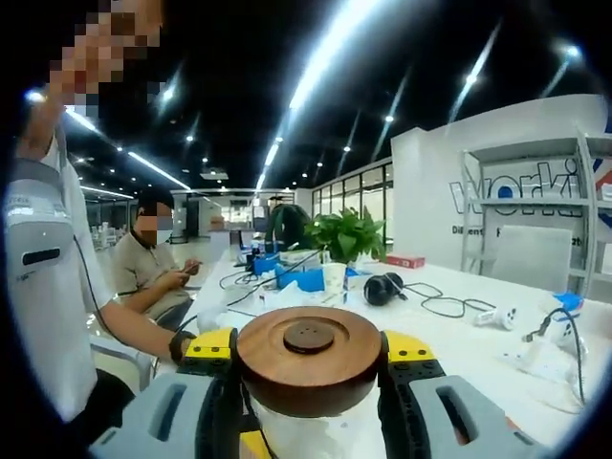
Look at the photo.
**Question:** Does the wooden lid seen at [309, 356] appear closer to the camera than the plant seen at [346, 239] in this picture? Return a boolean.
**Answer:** True

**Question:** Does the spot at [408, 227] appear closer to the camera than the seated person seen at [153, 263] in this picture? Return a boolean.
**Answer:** False

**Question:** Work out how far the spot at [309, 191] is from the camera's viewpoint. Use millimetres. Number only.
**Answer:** 6146

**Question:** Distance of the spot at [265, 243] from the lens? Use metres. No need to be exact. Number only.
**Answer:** 1.29

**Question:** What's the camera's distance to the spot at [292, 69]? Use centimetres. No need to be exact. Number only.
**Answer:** 178

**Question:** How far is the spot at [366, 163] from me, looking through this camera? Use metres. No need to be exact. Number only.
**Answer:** 4.72

